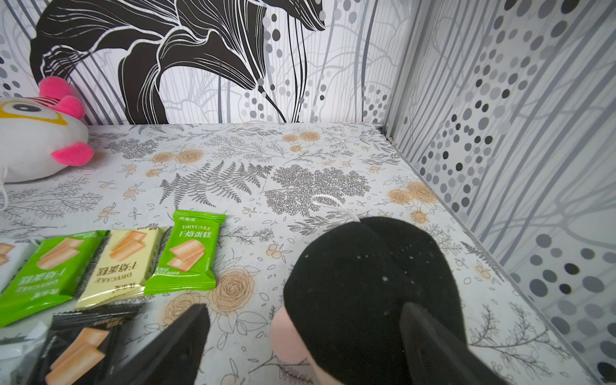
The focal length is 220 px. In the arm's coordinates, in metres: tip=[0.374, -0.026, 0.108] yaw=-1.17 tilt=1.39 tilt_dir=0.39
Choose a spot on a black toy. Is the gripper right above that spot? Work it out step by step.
Black toy: pixel (366, 283)
Where the gripper would land: (299, 383)
Error right in the picture ≈ 0.029 m
Error up in the picture ≈ 0.014 m
Picture right, in the arm's axes = (cos(yaw), sin(yaw)) = (cos(-1.17), sin(-1.17)) = (0.390, -0.921)
Picture up, in the arm's axes = (-sin(yaw), cos(yaw)) = (0.921, 0.390)
Move = error right * picture right + error up * picture up = 0.029 * (0.390, -0.921) + 0.014 * (0.921, 0.390) = (0.024, -0.021) m
Goal = tip + move = (0.374, -0.026) + (0.024, -0.021) = (0.398, -0.047) m
Length of the move = sqrt(0.024^2 + (-0.021)^2) = 0.032 m
Lined up (within 0.02 m)? 0.032 >= 0.02, so no
